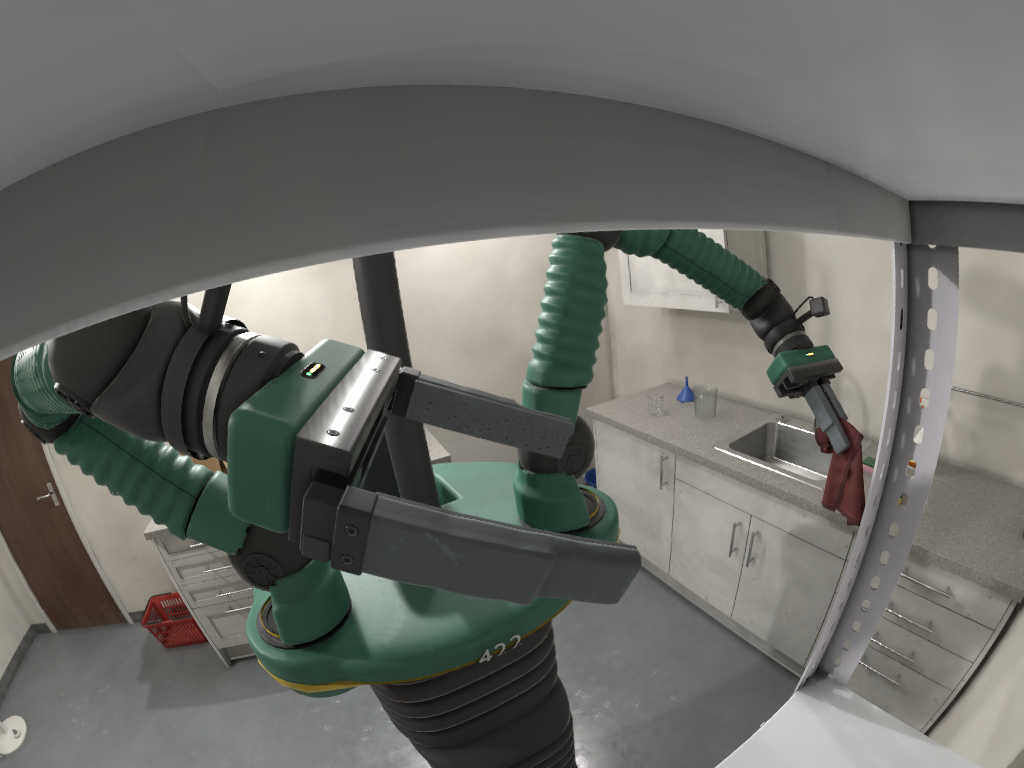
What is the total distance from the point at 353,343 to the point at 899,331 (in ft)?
7.576

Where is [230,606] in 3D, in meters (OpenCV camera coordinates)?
(-1.359, 1.074, 1.583)

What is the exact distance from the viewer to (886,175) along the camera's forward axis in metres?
0.115

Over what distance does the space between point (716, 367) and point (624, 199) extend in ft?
7.596

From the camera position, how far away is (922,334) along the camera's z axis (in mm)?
181

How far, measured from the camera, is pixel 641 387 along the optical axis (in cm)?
275.1

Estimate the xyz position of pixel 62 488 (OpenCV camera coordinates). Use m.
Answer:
(-2.661, 0.619, 1.503)

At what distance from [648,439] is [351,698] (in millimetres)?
1820

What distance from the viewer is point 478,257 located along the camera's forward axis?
7.955 feet

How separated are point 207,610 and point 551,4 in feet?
7.862

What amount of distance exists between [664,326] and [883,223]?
2409 mm

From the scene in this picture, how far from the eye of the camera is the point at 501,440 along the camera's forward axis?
256mm

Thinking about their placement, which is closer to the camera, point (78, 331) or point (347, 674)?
point (78, 331)

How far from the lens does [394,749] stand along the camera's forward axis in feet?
4.123

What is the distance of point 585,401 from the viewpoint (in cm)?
294.3

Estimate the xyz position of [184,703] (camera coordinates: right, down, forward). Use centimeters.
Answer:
(-165.7, 161.7, 130.1)

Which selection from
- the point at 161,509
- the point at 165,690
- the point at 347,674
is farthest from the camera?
the point at 165,690

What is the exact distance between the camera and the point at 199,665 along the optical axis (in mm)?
1576

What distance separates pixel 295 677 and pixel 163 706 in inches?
86.83

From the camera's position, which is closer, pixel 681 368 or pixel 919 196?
pixel 919 196

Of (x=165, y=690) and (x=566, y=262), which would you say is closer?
(x=566, y=262)

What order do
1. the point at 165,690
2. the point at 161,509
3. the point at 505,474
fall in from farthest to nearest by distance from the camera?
the point at 165,690 → the point at 505,474 → the point at 161,509

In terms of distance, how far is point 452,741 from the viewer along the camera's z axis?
54.3 cm
